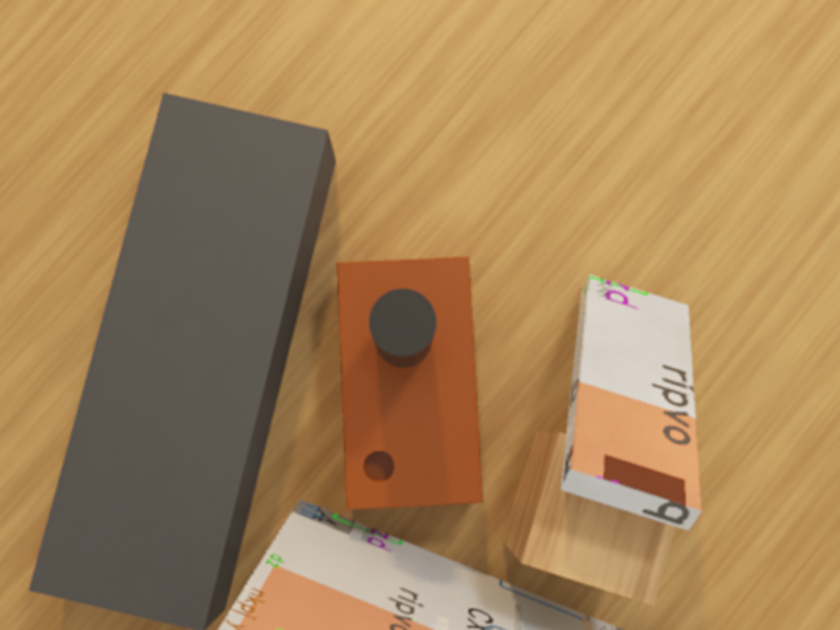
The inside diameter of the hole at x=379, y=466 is 1.1 centimetres.
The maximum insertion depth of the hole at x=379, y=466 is 0.9 centimetres.
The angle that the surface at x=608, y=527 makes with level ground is 0 deg.
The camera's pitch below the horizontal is 83 deg.
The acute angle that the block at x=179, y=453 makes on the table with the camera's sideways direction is 77 deg.
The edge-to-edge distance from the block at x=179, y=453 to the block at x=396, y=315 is 1.3 centimetres.
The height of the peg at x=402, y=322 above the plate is 5.5 centimetres.
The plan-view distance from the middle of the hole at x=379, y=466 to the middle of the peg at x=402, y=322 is 4.6 centimetres.
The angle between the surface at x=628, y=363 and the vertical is 44 deg.
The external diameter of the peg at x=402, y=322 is 2.1 centimetres.
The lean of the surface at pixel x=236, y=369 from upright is 90 deg.
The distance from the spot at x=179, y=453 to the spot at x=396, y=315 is 9.8 centimetres.
